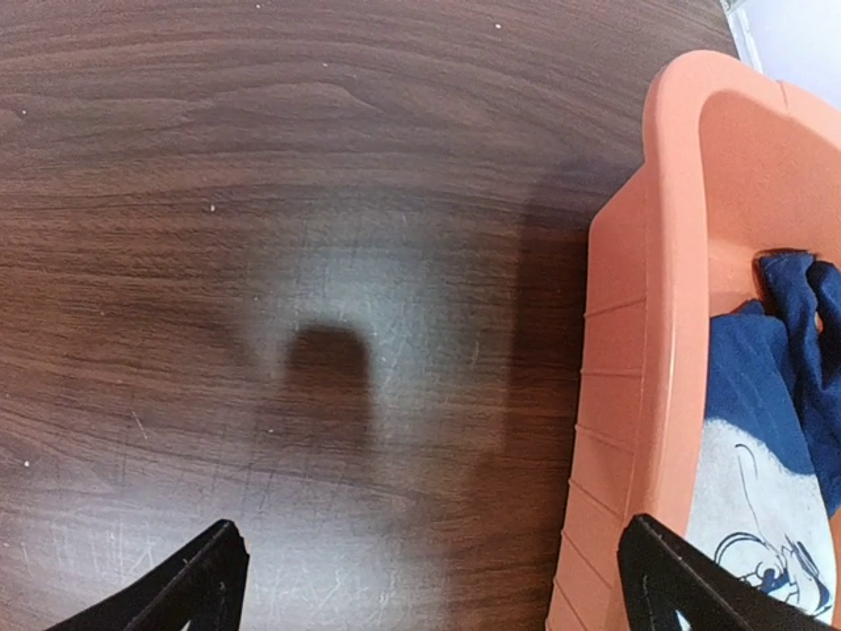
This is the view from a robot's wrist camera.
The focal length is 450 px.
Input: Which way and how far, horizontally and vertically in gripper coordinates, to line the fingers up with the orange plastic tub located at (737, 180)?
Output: right: 13.8 centimeters, up: 7.7 centimeters
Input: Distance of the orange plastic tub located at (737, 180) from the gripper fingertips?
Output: 19.2 centimeters
